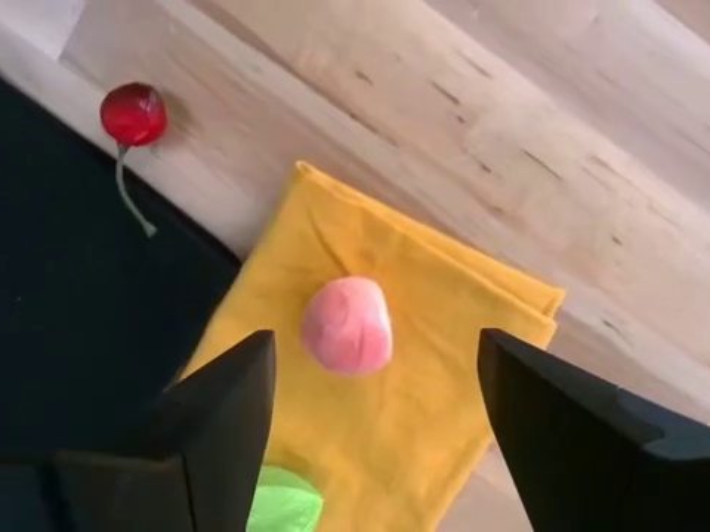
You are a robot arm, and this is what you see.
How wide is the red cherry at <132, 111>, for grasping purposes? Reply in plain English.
About 2.1 centimetres, judging by the image.
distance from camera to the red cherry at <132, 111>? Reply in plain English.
It's about 16.1 centimetres away.
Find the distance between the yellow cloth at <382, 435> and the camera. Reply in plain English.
Roughly 19.0 centimetres from the viewpoint.
